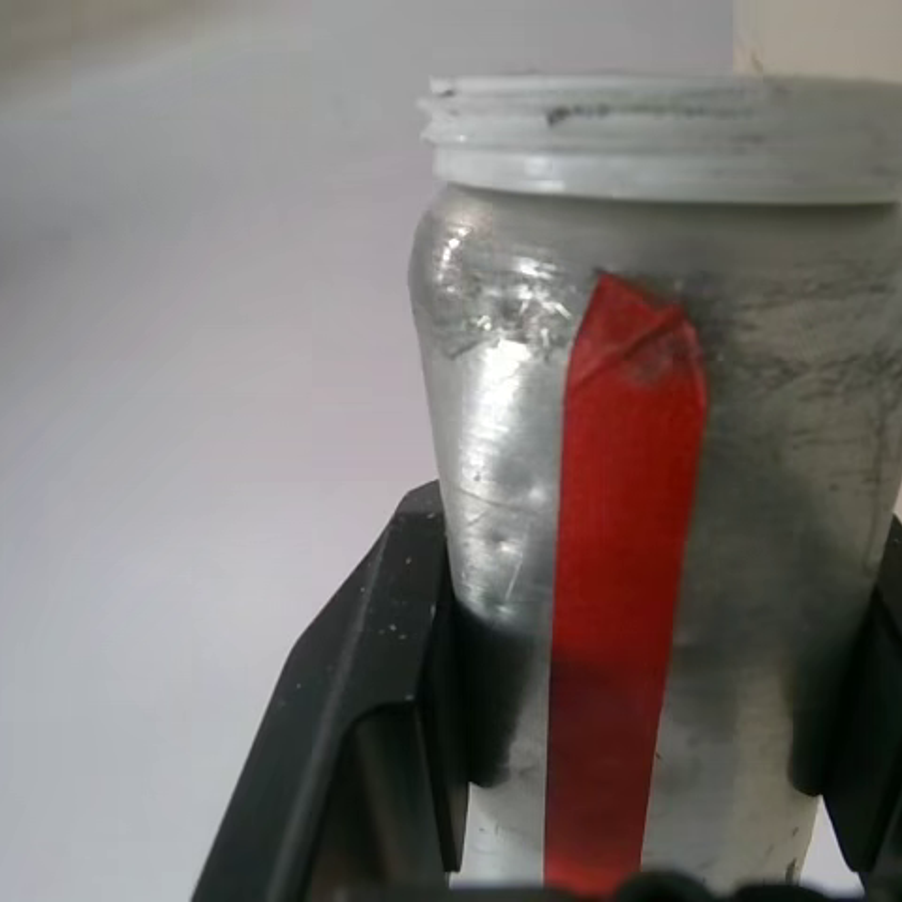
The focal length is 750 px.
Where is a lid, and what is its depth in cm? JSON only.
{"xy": [705, 139], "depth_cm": 5.3}
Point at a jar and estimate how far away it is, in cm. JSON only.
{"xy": [733, 202], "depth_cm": 5.4}
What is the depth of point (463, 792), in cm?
7.4
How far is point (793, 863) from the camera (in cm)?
8.5
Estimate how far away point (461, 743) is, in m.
0.072
